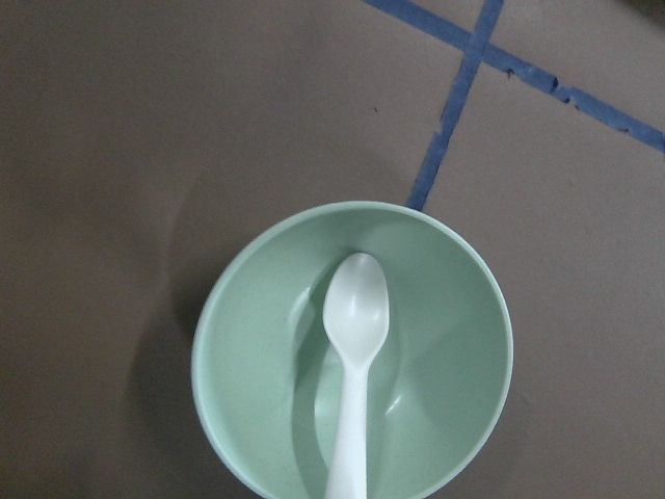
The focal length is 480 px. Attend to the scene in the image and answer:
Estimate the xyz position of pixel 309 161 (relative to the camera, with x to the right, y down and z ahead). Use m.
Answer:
(-0.012, -0.045, 0.237)

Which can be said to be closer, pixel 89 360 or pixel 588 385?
pixel 89 360

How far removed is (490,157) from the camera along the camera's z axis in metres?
0.254

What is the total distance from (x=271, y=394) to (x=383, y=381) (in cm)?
5.8

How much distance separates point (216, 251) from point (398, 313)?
96mm

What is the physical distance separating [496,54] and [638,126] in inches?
3.70

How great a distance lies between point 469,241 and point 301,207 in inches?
3.61

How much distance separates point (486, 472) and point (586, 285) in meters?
0.122

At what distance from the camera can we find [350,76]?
0.235m

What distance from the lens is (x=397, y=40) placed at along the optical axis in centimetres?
23.7

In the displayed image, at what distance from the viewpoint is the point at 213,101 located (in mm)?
226

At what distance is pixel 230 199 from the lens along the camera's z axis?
0.764ft

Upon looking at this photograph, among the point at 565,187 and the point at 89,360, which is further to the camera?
the point at 565,187

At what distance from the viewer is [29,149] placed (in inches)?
8.44

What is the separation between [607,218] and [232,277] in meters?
0.214

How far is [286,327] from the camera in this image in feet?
0.779

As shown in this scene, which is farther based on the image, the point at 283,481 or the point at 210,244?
the point at 210,244

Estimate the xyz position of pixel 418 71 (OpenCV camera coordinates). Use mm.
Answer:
(42, -90, 241)

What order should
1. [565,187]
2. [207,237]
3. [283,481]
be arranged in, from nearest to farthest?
[283,481] → [207,237] → [565,187]

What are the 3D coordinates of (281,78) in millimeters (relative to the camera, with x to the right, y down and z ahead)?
(-25, -83, 230)

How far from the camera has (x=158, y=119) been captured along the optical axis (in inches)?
8.76

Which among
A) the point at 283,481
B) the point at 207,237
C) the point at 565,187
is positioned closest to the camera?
the point at 283,481

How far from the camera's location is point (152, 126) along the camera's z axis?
0.730ft
